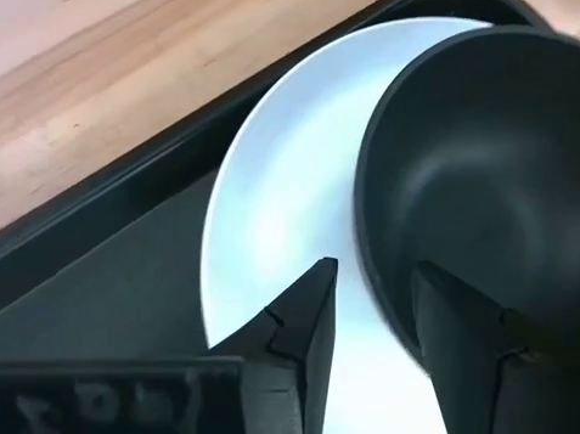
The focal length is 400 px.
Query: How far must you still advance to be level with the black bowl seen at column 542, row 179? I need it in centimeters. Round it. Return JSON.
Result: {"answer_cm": 9}
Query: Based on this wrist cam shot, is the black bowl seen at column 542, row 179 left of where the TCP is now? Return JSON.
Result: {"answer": false}
